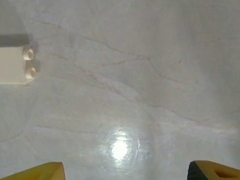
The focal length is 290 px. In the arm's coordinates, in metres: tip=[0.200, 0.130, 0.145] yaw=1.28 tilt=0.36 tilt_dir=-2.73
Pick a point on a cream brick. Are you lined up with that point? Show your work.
Cream brick: pixel (9, 64)
Where the gripper would land: (167, 82)
Offset right in the image ≈ -0.128 m
Offset up in the image ≈ 0.014 m
Image right, in the arm's axes = (cos(yaw), sin(yaw)) = (cos(1.28), sin(1.28)) = (0.287, 0.958)
Image up, in the arm's axes = (-sin(yaw), cos(yaw)) = (-0.958, 0.287)
Move = offset right × image right + offset up × image up = -0.128 × (0.287, 0.958) + 0.014 × (-0.958, 0.287) = (-0.050, -0.119) m
Goal = tip + move = (0.200, 0.130) + (-0.050, -0.119) = (0.150, 0.011) m
Distance to move = √((-0.050)² + (-0.119)²) = 0.129 m
Lined up (within 0.02 m)? 0.129 ≥ 0.02, so no
